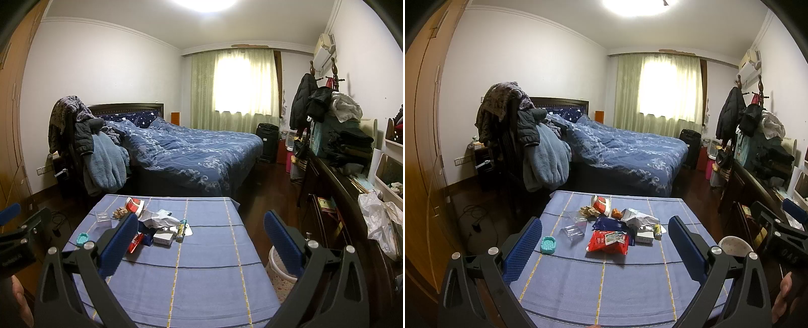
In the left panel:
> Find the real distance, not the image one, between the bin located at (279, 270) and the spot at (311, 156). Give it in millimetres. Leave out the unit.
1225
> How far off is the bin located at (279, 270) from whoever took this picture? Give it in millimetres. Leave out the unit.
365
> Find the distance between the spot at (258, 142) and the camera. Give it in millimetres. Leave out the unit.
1843
